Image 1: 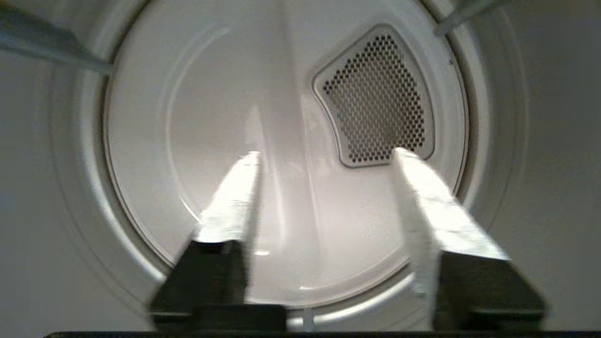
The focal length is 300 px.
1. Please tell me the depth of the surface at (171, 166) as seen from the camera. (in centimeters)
~53.8 centimetres
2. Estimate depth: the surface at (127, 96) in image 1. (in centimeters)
~49.0 centimetres
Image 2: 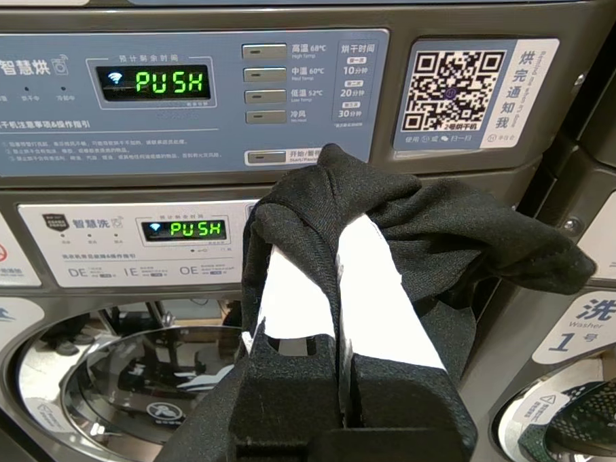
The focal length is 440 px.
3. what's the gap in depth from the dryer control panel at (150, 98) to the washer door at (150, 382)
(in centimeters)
~30.1 centimetres
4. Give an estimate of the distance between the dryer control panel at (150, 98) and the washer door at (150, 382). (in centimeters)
~43.3 centimetres
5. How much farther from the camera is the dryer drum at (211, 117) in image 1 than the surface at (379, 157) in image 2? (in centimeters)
19.1 centimetres
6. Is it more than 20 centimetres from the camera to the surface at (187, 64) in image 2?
yes
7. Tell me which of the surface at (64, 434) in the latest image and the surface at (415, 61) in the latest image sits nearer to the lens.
the surface at (415, 61) in the latest image
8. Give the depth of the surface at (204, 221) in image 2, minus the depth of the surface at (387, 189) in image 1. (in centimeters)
-15.7 centimetres
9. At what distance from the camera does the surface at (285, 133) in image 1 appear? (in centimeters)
~53.4 centimetres
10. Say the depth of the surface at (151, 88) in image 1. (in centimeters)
~50.5 centimetres
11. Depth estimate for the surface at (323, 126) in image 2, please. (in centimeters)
~31.2 centimetres
